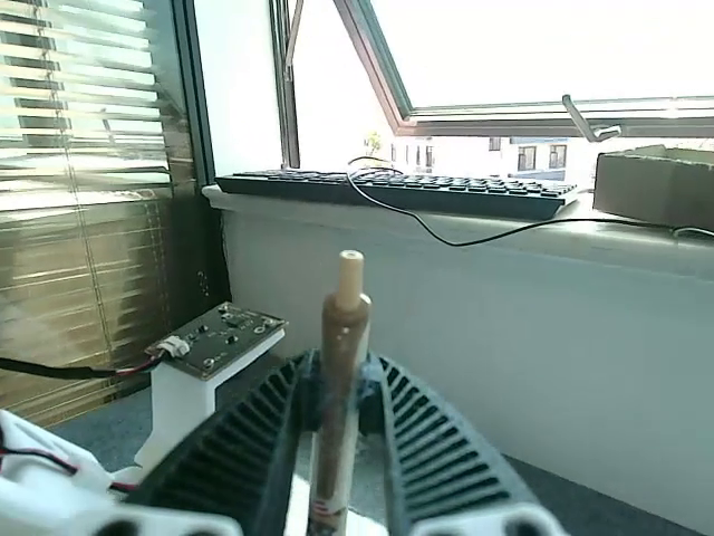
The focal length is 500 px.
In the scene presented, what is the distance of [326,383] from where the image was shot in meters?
0.12

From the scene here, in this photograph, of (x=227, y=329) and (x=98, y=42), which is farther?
(x=98, y=42)

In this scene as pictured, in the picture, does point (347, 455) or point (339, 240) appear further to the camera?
point (339, 240)

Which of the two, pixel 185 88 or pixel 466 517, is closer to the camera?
pixel 466 517

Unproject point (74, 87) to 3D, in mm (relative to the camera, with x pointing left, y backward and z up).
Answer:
(371, -633, 227)

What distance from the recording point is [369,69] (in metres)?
0.97

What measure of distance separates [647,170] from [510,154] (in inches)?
22.67

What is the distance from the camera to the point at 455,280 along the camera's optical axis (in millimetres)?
536

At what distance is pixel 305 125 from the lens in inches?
35.06

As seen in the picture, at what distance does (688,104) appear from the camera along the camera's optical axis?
29.56 inches

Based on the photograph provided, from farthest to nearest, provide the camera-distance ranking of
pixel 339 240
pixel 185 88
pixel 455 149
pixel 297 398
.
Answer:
1. pixel 455 149
2. pixel 185 88
3. pixel 339 240
4. pixel 297 398

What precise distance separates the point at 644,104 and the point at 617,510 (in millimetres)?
610

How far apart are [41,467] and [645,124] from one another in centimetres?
88.3

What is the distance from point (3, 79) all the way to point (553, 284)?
647 mm

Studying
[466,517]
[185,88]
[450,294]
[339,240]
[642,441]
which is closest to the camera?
[466,517]

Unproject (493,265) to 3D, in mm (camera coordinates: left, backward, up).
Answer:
(-124, -500, 3)

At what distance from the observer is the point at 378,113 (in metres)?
1.03

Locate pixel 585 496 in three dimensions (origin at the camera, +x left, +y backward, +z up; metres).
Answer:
(-0.210, -0.492, -0.222)

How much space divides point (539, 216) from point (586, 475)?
0.27 metres

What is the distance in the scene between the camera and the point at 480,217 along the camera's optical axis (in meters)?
0.47

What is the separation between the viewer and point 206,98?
0.74 m

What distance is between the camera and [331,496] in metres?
0.13
